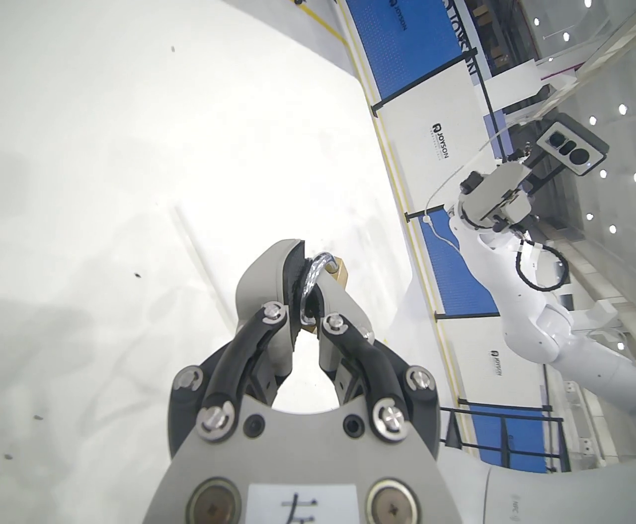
Tell me the distance from the viewpoint to the point at (x=231, y=337). Use m. Roughly is fine. Answer in JSON. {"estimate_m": 0.2}
Let me know the depth of the point at (x=457, y=406). Use m. Roughly is fine. Answer in JSON. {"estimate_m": 3.3}
Depth estimate for the point at (x=410, y=172), please. Use m. Roughly is fine. Answer in JSON. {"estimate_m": 2.8}
how far the point at (x=410, y=172) from the point at (x=441, y=53)
Use m. Roughly is fine. Answer in JSON. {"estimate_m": 1.2}
How far does the point at (x=409, y=85) lie from the point of view of this shot in m? Roughly is fine. Answer in JSON. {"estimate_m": 2.6}
The point at (x=409, y=85) from the point at (x=457, y=406), distance in m? Roughly is fine. Answer in JSON. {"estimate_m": 4.2}
Is the point at (x=392, y=286) farther from the camera than the point at (x=441, y=53), or is it the other way around? Answer in JSON. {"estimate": "point at (x=441, y=53)"}
